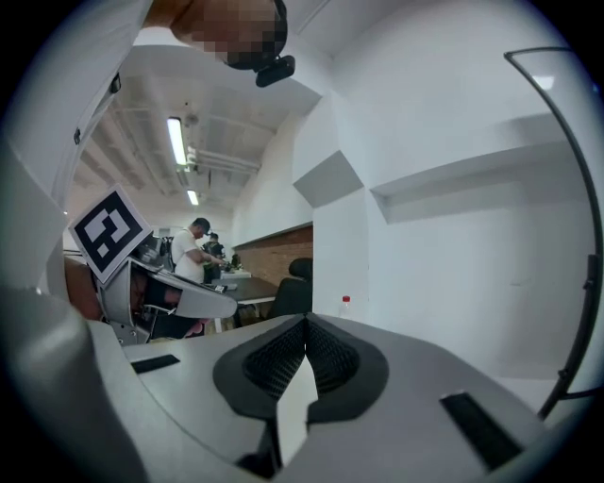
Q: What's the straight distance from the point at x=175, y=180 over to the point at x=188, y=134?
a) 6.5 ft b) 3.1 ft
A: a)
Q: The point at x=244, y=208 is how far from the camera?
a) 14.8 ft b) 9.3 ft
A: b)
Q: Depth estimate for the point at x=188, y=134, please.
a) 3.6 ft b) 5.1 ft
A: b)
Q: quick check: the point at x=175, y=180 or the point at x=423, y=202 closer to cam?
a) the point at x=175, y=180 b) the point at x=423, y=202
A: b)
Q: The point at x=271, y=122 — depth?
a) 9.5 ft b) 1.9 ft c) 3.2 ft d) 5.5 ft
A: d)
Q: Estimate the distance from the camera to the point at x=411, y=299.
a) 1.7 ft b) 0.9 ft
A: a)
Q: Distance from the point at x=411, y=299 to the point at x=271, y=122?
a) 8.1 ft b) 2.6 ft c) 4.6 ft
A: a)
